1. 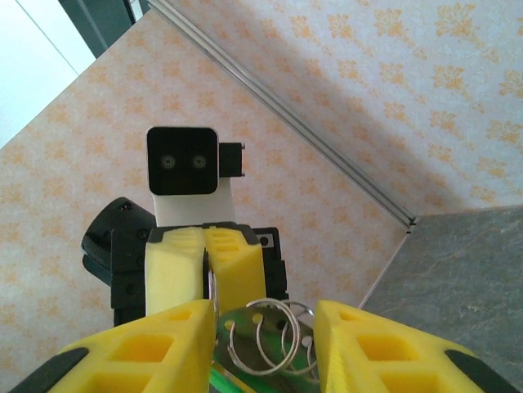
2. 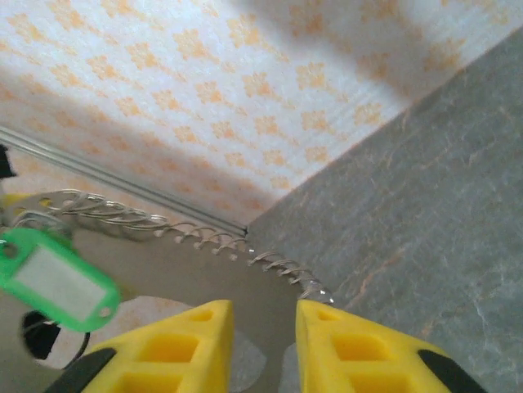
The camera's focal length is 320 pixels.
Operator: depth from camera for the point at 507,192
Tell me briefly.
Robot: Looks like 329 millimetres.
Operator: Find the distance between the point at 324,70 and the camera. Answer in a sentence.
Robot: It's about 501 millimetres away.
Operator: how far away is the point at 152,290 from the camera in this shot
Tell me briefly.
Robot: Around 140 millimetres.
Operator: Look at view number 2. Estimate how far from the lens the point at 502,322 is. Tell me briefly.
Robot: Roughly 286 millimetres.
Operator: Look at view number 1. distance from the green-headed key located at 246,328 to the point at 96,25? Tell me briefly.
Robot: About 3094 millimetres apart.
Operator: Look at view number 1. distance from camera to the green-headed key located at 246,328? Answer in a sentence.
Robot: The camera is 102 millimetres from the green-headed key located at 246,328.
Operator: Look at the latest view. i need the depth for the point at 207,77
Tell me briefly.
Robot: Looks like 551 millimetres.
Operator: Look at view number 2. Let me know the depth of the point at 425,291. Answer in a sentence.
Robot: It's 364 millimetres away.
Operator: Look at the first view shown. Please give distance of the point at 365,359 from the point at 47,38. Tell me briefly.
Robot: Somewhere around 2652 millimetres.
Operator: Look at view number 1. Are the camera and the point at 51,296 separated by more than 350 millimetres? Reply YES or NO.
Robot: YES
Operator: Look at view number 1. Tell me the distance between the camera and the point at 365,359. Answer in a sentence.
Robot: It's about 61 millimetres away.
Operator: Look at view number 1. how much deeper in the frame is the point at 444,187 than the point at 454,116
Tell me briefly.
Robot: Roughly 173 millimetres.
